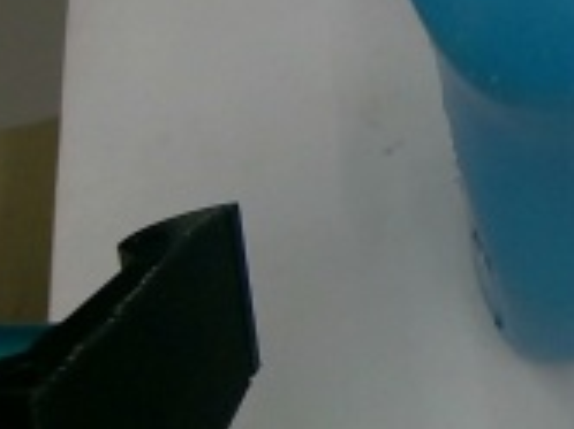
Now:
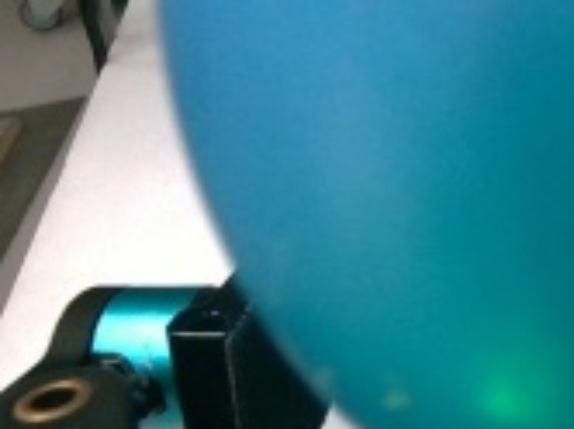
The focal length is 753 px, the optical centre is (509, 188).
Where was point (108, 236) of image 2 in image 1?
out of view
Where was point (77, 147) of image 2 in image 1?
out of view
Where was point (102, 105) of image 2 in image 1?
out of view
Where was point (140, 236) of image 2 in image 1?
out of view
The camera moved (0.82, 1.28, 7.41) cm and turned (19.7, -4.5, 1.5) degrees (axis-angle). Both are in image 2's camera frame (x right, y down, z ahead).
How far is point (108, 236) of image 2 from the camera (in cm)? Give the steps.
Same point in image 1: out of view, so can't triangulate
Depth: about 26.1 cm
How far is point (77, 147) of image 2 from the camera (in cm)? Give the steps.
Same point in image 1: out of view, so can't triangulate
Depth: about 30.8 cm
